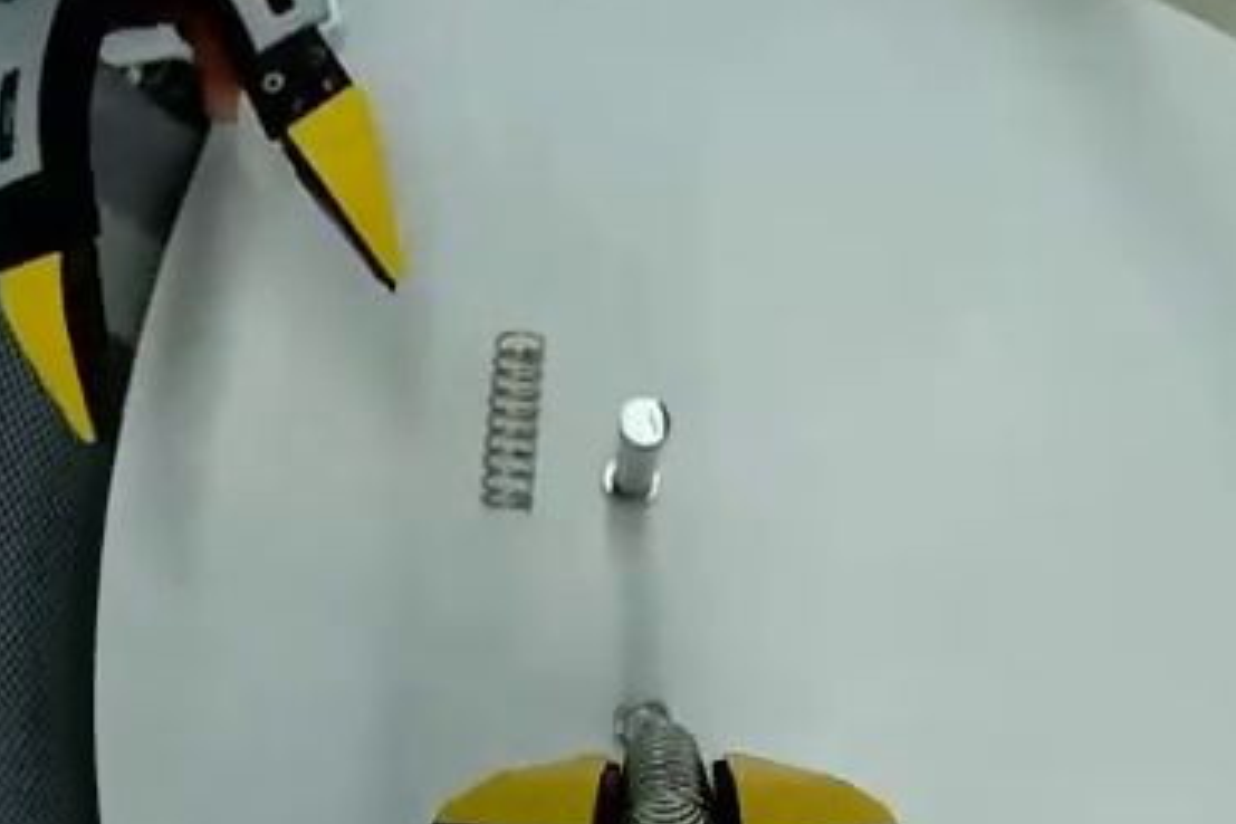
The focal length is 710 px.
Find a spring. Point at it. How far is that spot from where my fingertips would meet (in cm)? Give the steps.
Where the fingertips would meet: pixel (659, 783), depth ≈ 12.5 cm
Spring: pixel (520, 350), depth ≈ 21.8 cm
Forward = object depth - fingertip depth = 21.8 - 12.5 = 9.3 cm
Right of the fingertips ≈ -4.1 cm
Down from the fingertips ≈ -9.6 cm
Total distance = sqrt(forward^2 + right^2 + down^2) = sqrt(9.3^2 + (-4.1)^2 + (-9.6)^2) = 14.0 cm
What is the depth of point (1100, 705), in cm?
20.1
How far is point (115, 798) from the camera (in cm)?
17.1
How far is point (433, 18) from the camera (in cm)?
26.6
